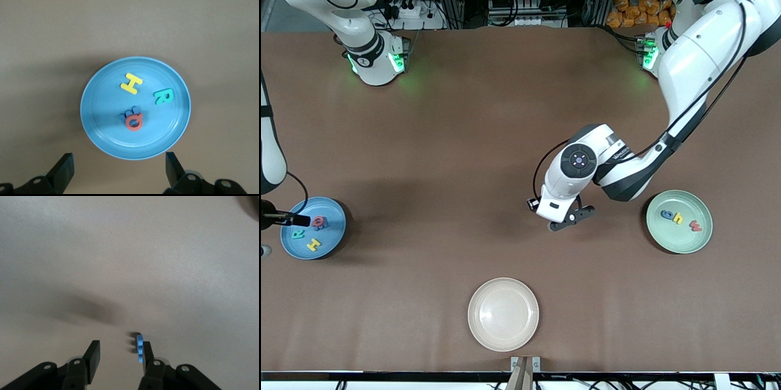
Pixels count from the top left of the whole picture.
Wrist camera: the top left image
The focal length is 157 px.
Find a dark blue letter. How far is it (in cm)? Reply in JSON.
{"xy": [130, 112], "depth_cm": 29.3}
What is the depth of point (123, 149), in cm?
31.2
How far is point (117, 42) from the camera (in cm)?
26.9
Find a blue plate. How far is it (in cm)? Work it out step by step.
Position in the image: (91, 122)
Edges: (80, 108), (190, 108)
Apparent size = 190 - 80 = 110 px
True size ≈ 19.7 cm
Distance = focal length · true size / apparent size = 157 · 19.7 / 110 = 28.1 cm
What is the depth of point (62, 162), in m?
0.128
